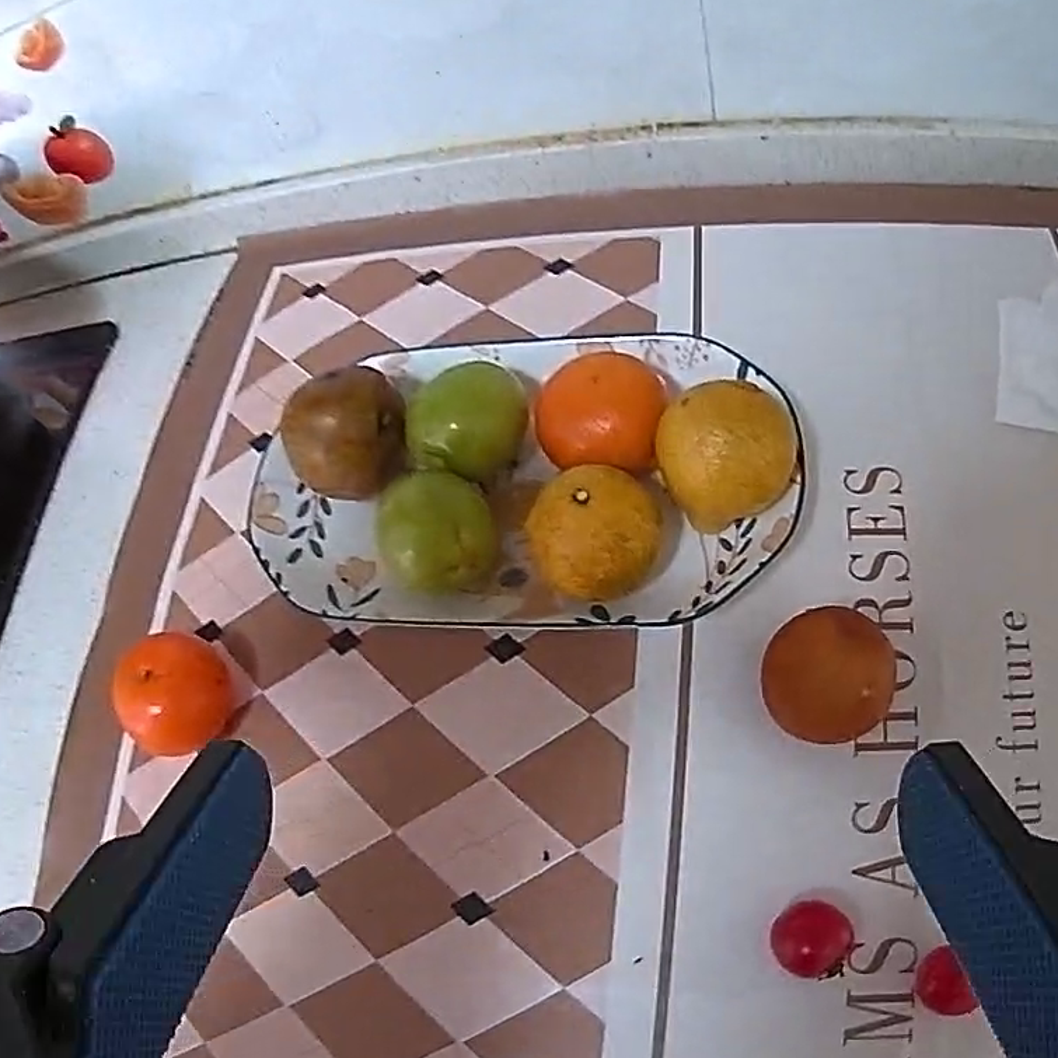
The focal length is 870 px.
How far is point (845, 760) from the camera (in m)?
0.342
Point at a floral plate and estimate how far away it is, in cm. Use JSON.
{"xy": [318, 551], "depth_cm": 42.8}
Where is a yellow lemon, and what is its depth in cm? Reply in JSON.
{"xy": [723, 437], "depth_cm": 35.2}
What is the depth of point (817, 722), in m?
0.315
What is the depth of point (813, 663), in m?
0.316
